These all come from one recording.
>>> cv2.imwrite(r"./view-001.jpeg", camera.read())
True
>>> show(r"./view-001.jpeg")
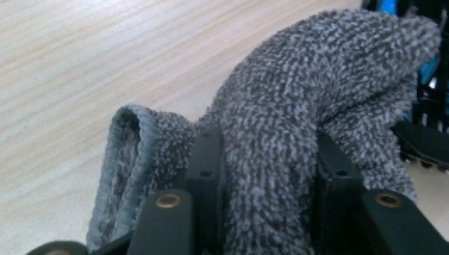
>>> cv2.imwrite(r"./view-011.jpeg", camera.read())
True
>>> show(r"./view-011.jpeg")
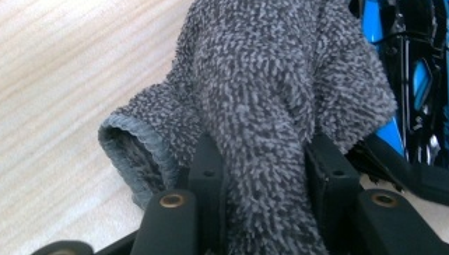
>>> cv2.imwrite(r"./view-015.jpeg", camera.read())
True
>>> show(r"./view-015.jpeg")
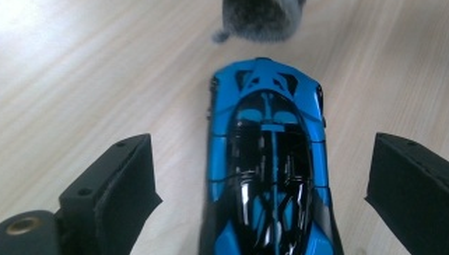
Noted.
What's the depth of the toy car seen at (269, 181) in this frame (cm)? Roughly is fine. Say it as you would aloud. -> Fourteen centimetres.
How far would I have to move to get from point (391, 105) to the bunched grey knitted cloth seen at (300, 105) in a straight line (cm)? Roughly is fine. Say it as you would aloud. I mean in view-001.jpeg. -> Three centimetres.
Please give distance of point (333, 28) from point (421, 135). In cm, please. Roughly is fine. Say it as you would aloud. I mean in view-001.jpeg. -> Six centimetres.
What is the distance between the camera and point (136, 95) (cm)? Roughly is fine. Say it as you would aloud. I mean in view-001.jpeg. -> Fourteen centimetres.
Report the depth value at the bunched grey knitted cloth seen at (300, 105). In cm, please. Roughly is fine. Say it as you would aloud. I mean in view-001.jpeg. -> Seven centimetres.
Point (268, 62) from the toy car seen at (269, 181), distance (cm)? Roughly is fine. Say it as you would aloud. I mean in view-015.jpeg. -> Eight centimetres.
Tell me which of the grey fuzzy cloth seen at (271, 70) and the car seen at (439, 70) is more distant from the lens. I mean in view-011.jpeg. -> The car.
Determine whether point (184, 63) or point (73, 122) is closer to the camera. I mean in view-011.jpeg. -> Point (184, 63).
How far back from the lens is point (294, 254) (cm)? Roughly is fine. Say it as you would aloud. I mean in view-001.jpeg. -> Six centimetres.
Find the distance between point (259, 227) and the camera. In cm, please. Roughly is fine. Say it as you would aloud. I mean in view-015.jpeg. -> Thirteen centimetres.
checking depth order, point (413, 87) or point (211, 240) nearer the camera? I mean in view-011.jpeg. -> Point (211, 240).
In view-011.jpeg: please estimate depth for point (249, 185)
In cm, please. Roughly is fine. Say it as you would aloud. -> Seven centimetres.
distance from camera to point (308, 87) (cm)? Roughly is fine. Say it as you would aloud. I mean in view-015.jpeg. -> Eighteen centimetres.
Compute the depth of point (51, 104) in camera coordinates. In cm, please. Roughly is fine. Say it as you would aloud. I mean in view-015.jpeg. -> Nineteen centimetres.
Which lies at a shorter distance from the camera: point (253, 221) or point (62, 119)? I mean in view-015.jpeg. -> Point (253, 221).
